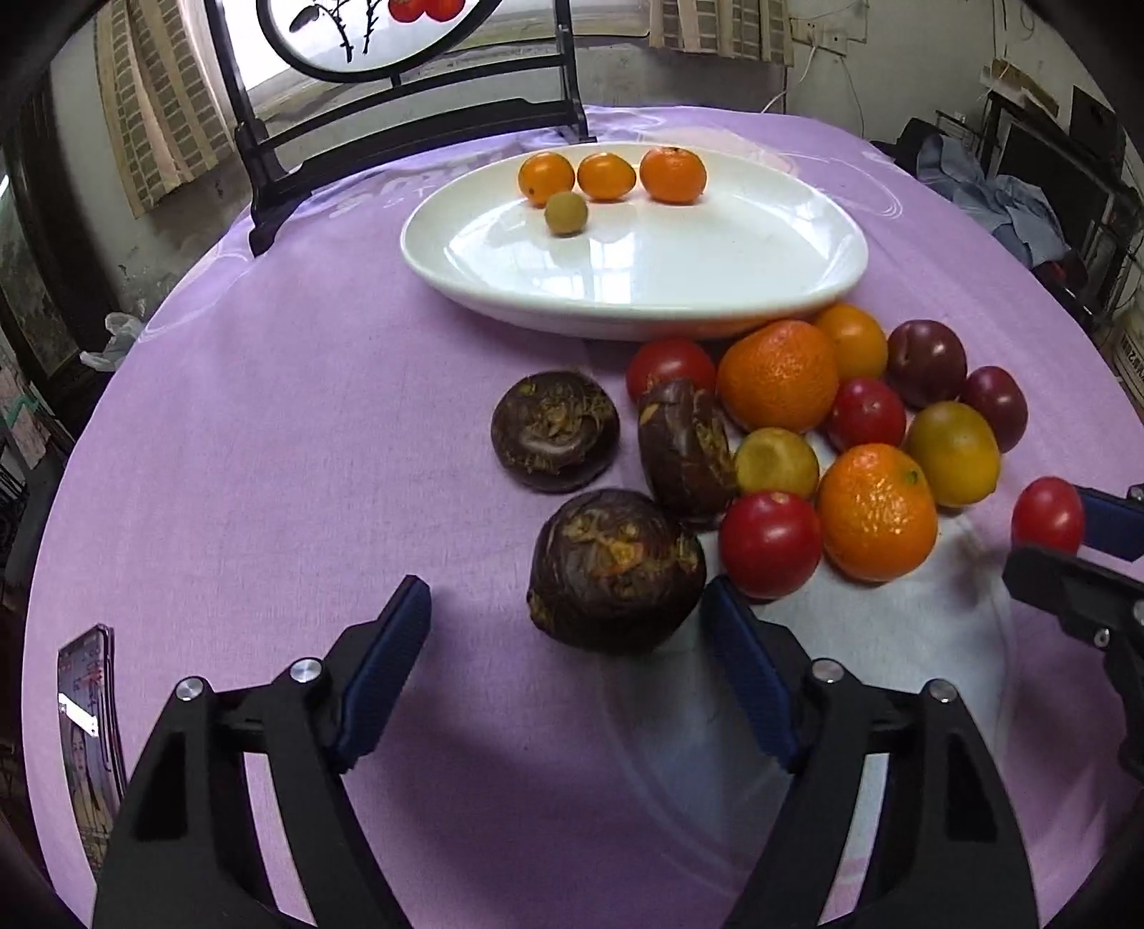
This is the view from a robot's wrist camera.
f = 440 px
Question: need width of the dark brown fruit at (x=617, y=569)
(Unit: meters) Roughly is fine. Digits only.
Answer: 0.04

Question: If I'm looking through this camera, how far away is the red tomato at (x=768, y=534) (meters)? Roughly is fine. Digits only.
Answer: 0.10

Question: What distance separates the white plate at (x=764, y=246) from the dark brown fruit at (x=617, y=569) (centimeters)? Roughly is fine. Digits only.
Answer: 22

